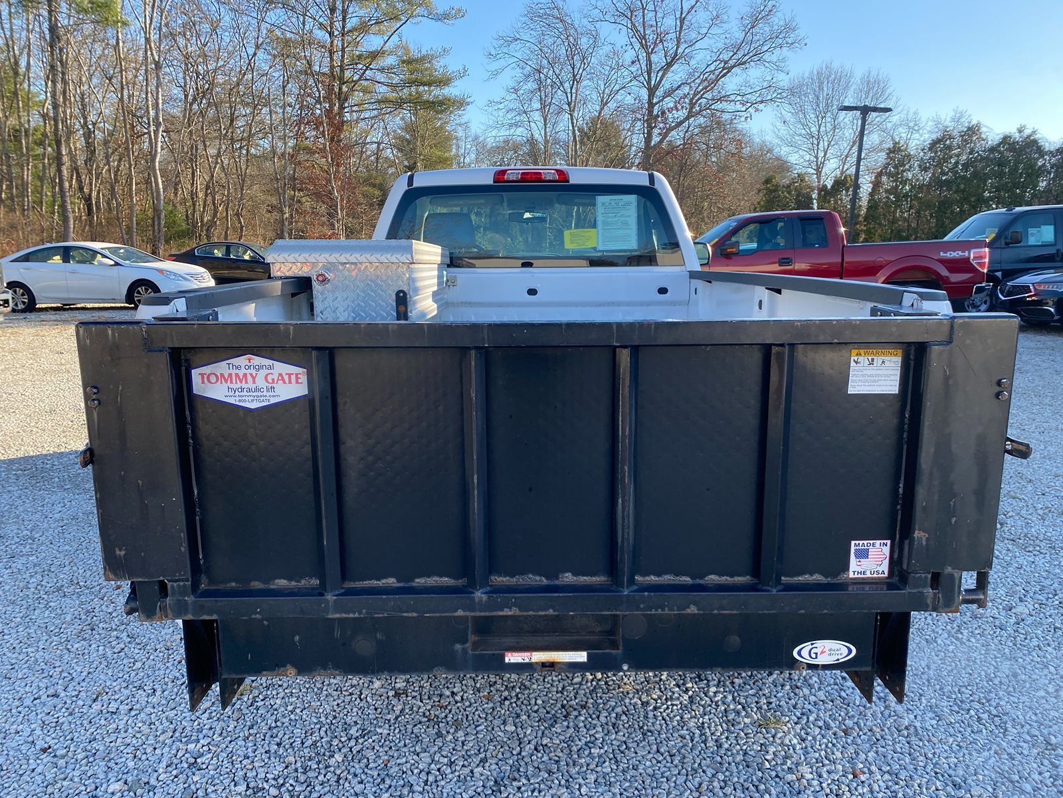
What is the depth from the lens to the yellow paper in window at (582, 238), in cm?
427.0
